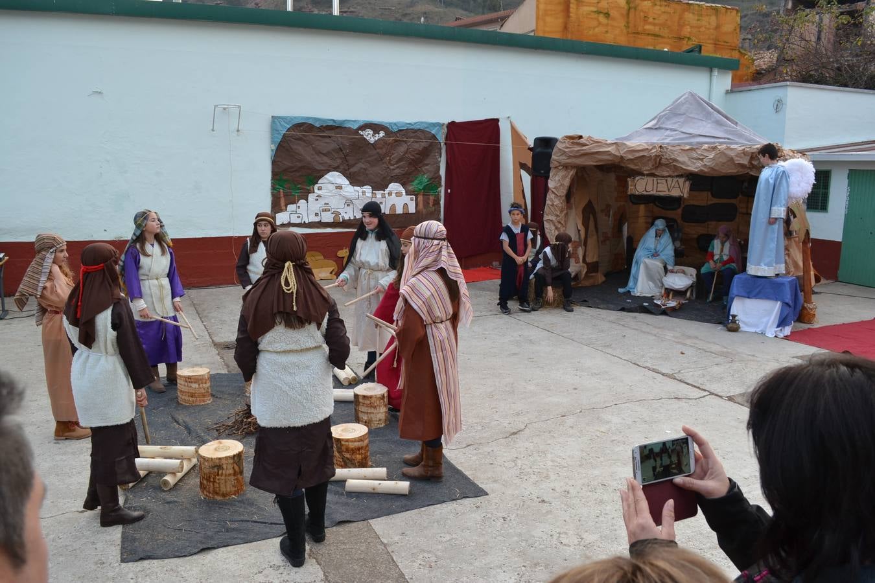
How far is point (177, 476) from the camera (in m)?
4.488
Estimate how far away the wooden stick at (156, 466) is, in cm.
452.0
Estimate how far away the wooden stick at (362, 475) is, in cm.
454.3
